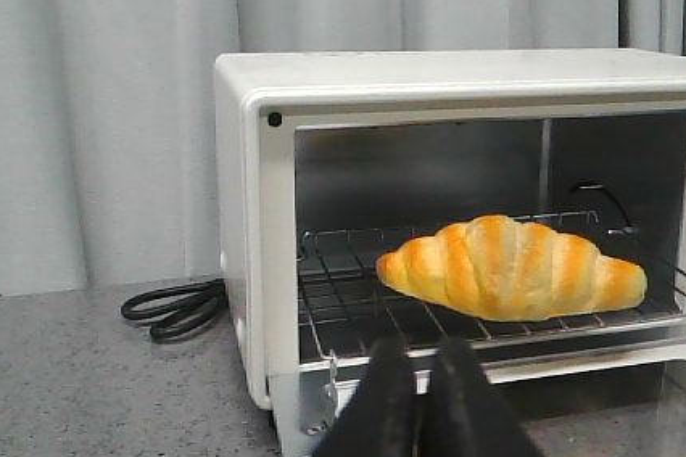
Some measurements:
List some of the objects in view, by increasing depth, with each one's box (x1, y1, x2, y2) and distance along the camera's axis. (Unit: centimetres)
- yellow croissant: [375, 216, 647, 320]; 44.0 cm
- black power cord: [121, 278, 229, 343]; 61.8 cm

